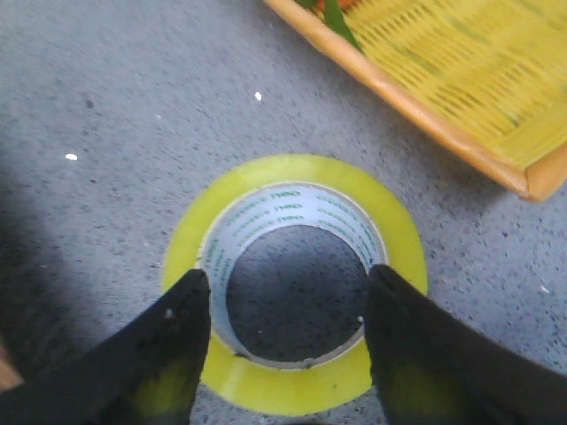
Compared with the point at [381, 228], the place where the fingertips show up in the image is lower.
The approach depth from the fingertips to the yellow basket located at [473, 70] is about 173 millimeters.
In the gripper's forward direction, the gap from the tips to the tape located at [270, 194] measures 96 millimeters.
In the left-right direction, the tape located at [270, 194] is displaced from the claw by 5 millimeters left.
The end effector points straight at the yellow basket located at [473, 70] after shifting 116 millimeters right and 49 millimeters up.
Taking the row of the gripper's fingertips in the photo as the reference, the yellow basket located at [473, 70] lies above it.
